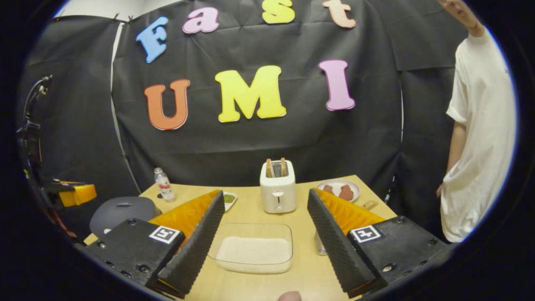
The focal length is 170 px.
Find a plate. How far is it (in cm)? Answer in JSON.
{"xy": [337, 182], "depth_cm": 68.8}
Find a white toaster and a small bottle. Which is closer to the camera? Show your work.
White toaster: at (276, 186), depth ≈ 53.4 cm
Small bottle: at (160, 176), depth ≈ 59.7 cm
Depths: 53.4 < 59.7
Closer: white toaster
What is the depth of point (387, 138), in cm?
83.6
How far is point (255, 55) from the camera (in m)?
0.837
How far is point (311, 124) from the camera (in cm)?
85.9
